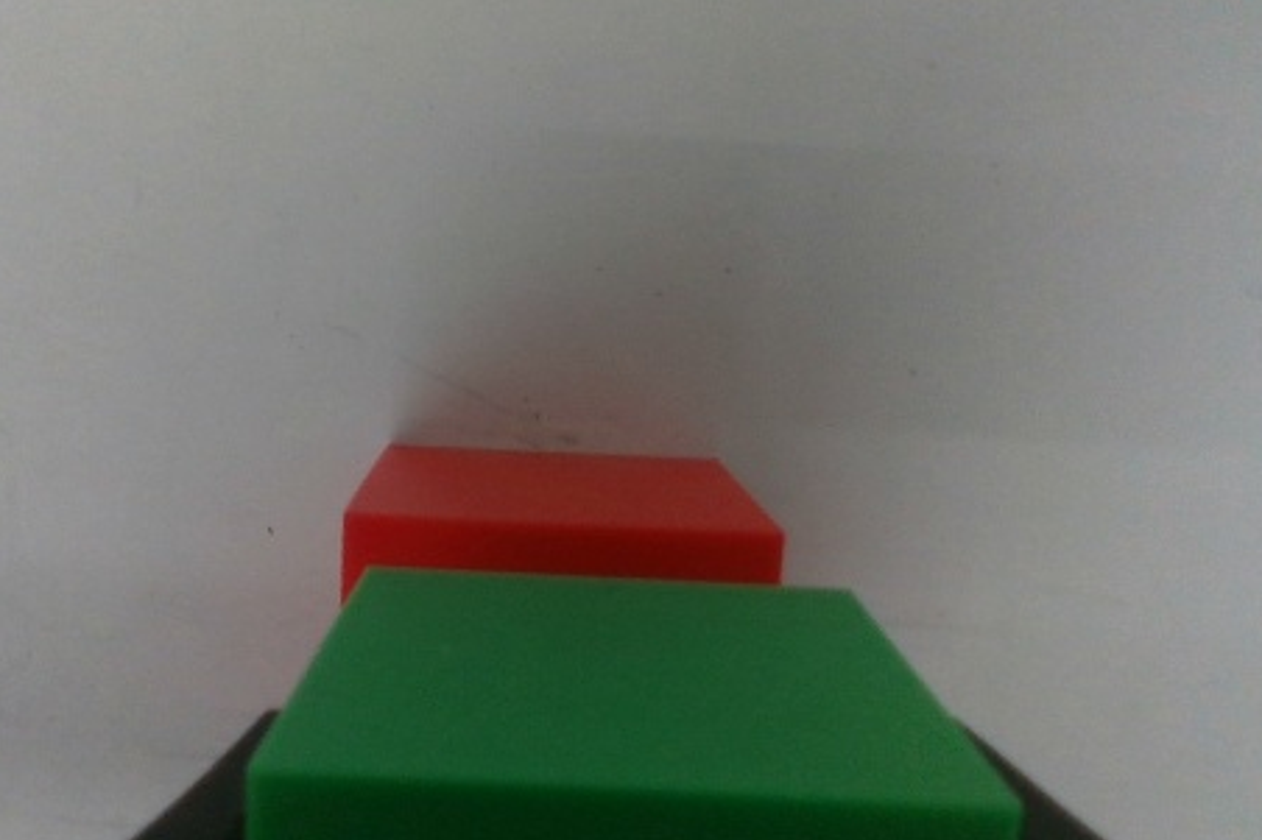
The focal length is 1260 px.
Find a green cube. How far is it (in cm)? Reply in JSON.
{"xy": [629, 780], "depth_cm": 8.2}
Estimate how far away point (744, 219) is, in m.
0.179
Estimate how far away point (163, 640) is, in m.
0.186
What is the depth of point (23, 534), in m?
0.184
